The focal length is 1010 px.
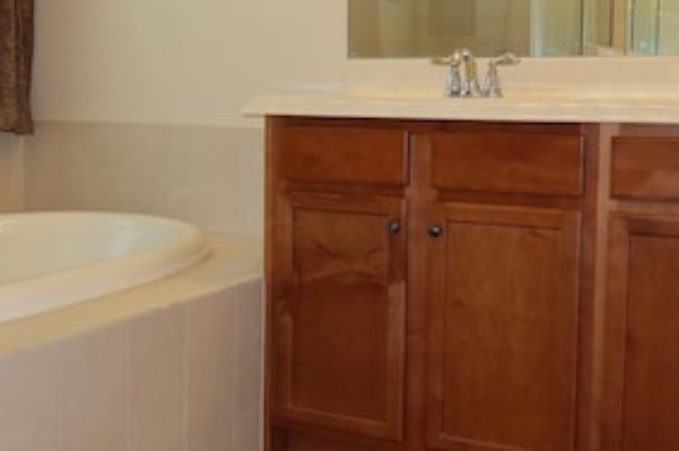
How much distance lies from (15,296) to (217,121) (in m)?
1.24

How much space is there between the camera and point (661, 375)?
78.9 inches

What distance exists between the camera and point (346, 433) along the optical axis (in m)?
2.32

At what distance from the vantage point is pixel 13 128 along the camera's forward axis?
314 cm

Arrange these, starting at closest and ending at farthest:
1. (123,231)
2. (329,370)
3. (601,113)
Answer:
(601,113)
(329,370)
(123,231)

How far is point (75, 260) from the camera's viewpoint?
287 cm

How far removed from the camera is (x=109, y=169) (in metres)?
3.19

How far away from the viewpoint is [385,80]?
2743mm

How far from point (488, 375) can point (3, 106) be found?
180 centimetres

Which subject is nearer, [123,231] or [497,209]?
[497,209]

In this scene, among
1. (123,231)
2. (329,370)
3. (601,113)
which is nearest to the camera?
(601,113)

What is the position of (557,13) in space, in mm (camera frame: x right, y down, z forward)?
(534, -524, 2511)

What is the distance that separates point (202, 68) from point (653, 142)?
1.49 m

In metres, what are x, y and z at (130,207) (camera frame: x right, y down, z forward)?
(-0.66, -0.06, 3.16)

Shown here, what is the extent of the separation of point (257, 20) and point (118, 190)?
728mm

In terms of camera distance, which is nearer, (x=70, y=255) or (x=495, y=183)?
(x=495, y=183)

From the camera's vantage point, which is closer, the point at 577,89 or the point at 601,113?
the point at 601,113

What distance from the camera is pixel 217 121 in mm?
3001

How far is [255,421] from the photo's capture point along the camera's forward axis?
2400 millimetres

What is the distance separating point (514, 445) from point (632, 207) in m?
0.54

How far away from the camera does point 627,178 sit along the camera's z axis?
1.99 metres

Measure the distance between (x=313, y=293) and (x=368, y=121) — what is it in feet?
1.38

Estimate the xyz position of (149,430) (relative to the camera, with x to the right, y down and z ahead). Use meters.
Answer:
(-0.38, 0.41, 2.02)
